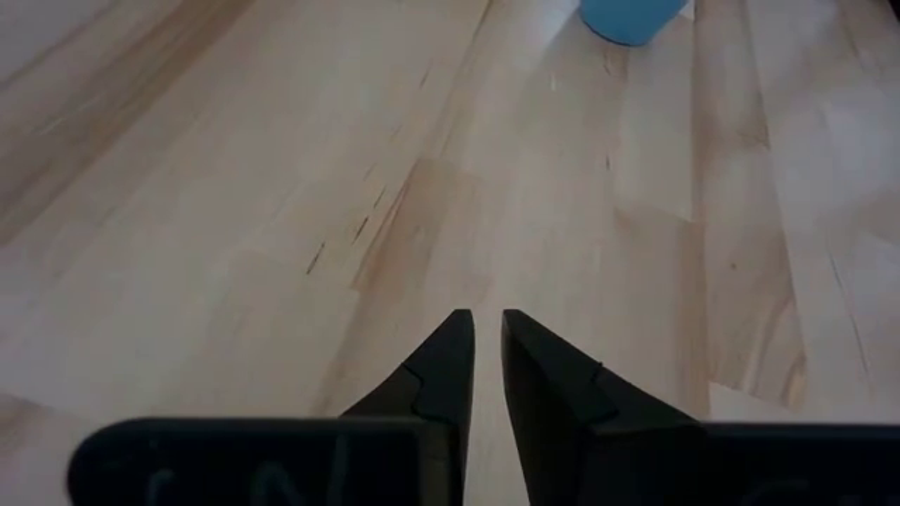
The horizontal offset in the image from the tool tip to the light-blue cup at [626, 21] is 9cm to the right.
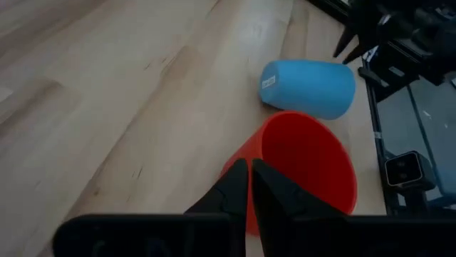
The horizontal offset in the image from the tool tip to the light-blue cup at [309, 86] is 9cm to the right.
